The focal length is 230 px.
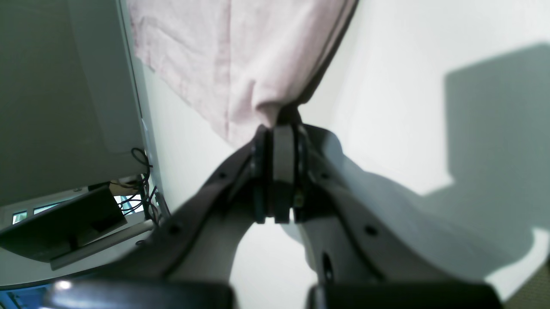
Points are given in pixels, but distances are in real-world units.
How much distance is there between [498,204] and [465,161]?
1.7 centimetres

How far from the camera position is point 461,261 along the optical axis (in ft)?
0.28

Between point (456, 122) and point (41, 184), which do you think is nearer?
point (456, 122)

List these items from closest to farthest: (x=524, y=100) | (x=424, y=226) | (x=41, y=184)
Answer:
1. (x=524, y=100)
2. (x=424, y=226)
3. (x=41, y=184)

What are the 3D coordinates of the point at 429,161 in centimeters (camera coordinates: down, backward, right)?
(0.2, -8.5, 5.5)

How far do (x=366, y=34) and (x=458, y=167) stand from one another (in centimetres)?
5.9

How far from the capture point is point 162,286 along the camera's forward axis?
40 millimetres

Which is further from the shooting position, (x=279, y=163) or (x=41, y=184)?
(x=41, y=184)

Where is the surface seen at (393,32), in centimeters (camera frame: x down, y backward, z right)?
(-4.4, -8.2, 4.0)

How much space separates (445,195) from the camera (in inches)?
3.32

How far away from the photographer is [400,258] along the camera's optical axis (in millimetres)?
57

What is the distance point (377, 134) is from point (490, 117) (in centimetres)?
3.6

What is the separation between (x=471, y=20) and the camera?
6.7cm

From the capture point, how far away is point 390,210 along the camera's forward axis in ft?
0.33

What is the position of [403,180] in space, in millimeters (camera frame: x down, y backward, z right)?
(9, -94, 50)

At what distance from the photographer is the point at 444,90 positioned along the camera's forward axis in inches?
3.00

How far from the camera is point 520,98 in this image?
0.06 metres

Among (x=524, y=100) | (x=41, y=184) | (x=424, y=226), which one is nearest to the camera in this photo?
(x=524, y=100)

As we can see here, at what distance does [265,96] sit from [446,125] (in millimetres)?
78

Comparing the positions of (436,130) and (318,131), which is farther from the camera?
(318,131)

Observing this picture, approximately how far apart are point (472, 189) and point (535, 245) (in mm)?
22

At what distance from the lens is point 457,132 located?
77 millimetres
